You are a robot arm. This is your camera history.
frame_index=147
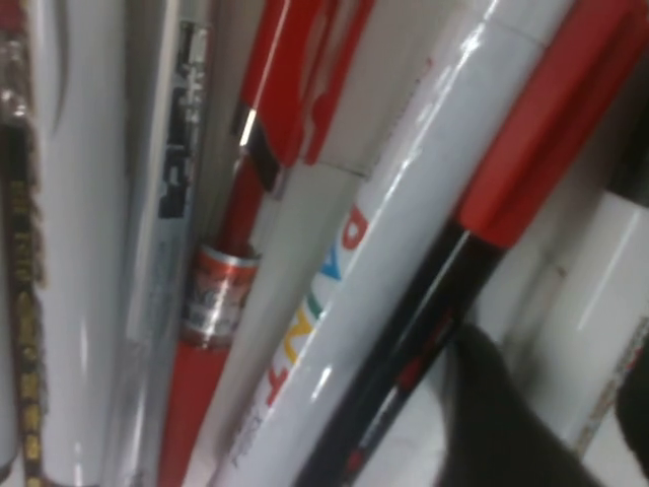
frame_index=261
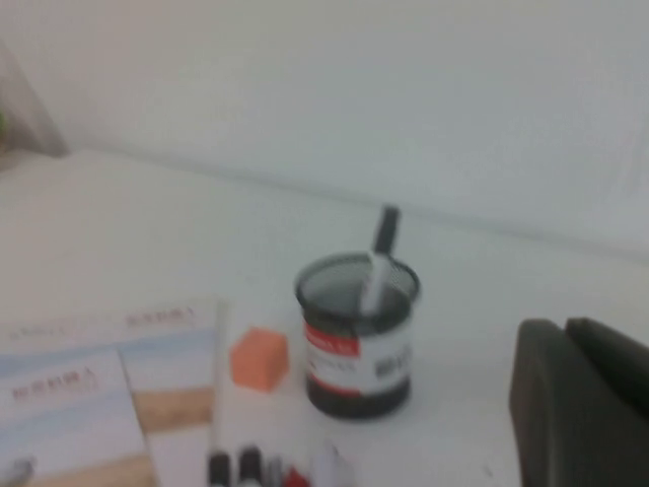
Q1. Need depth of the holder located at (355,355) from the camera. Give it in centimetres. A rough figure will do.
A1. 43 cm or so.

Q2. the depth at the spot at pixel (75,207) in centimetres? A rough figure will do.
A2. About 91 cm.

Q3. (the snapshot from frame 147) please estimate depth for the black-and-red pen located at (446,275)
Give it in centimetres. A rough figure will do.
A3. Estimated at 10 cm.

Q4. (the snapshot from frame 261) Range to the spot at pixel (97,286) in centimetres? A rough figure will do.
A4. 69 cm or so.

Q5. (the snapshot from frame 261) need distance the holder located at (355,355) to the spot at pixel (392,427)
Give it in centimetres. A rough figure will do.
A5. Approximately 7 cm.

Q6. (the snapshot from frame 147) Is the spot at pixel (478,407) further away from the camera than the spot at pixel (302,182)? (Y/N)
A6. N

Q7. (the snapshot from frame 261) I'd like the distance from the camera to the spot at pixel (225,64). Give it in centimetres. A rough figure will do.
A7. Close to 85 cm.

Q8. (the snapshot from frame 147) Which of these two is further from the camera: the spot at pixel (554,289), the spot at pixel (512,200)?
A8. The spot at pixel (554,289) is farther.

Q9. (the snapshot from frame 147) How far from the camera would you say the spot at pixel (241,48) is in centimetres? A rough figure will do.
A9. Around 10 cm.

